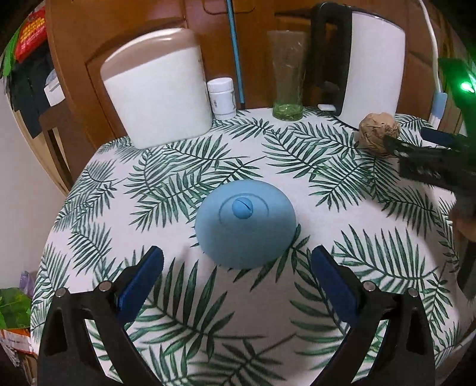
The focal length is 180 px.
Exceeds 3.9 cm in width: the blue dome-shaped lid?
Yes
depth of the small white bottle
Looking through the camera, the small white bottle is about 27.4 cm away.
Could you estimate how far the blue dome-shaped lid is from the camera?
In camera coordinates, the blue dome-shaped lid has a depth of 15.4 cm.
